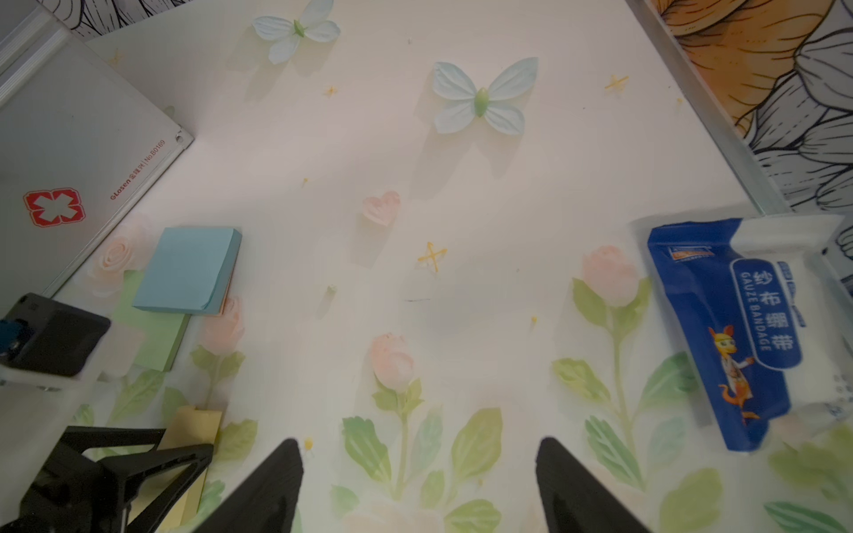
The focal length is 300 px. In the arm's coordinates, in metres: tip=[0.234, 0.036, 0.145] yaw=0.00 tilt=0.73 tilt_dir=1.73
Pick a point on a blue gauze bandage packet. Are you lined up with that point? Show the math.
Blue gauze bandage packet: pixel (739, 332)
Spot straight below the gripper: (446, 397)
Gap right in the picture: about 0.196 m
Gap up in the picture: about 0.045 m
Picture right, in the arm's axes = (cos(yaw), sin(yaw)) = (cos(0.00), sin(0.00)) = (1.000, 0.000)
Picture up, in the arm's axes = (-sin(yaw), cos(yaw)) = (0.000, 1.000)
Move = gap right * picture right + gap up * picture up = 0.196 * (1.000, 0.000) + 0.045 * (0.000, 1.000) = (0.196, 0.045) m
Target = tip + move = (0.234, 0.036) + (0.196, 0.045) = (0.430, 0.081) m
Length of the move = sqrt(0.196^2 + 0.045^2) = 0.201 m
Lined up (within 0.02 m)? 0.201 >= 0.02, so no
